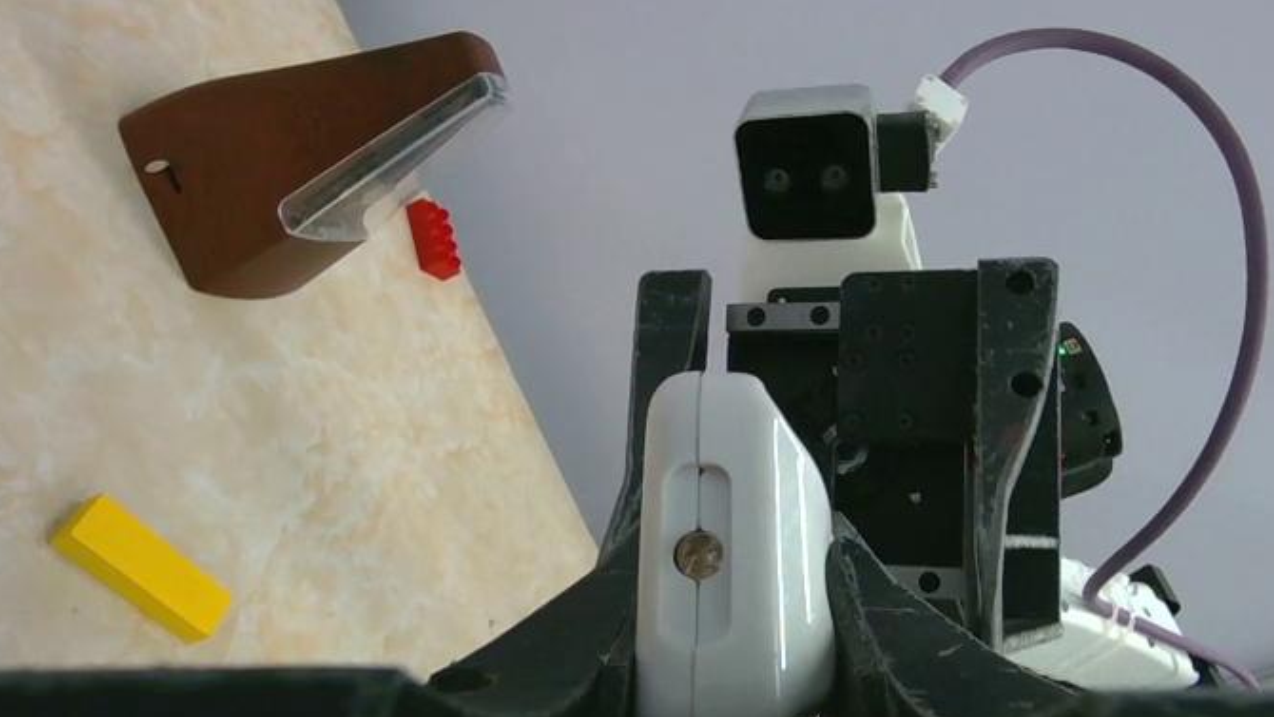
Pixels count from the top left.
How long is the yellow block located at 101,537, as best you can tell? Reply in plain English.
Probably 7.6 cm.

